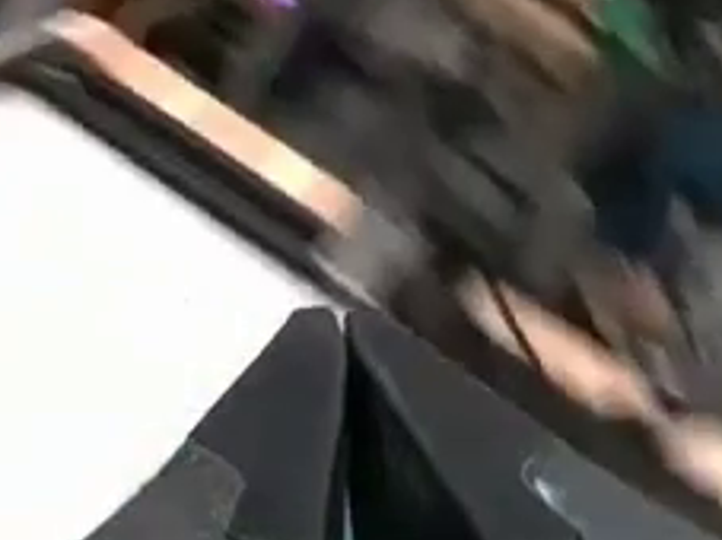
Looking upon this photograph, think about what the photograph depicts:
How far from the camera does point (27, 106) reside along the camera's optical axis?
32.86 inches

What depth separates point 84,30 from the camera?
981 mm

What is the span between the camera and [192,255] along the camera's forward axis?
79.5 centimetres

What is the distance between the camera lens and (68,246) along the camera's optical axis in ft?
2.351

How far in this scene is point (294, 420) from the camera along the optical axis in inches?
3.14

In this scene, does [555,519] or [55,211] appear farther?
[55,211]

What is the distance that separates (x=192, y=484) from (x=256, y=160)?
886 millimetres

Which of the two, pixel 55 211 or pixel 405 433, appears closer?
pixel 405 433

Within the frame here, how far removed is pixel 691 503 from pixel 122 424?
0.450m

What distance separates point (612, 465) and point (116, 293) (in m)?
0.395

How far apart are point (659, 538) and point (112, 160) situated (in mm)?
819

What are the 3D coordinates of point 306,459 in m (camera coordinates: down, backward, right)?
(0.013, -0.074, -0.004)

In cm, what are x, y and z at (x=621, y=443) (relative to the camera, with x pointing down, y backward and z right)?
(13.0, -82.8, 19.5)

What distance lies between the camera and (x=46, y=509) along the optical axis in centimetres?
52.7

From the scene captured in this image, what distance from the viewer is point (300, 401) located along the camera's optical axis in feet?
0.276

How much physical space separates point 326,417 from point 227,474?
1.2 cm

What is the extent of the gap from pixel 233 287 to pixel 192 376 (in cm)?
12.5

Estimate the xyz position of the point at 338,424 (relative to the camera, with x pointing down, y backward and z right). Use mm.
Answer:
(12, -80, -2)

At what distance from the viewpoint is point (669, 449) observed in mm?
859

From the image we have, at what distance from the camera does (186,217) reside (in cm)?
83.3
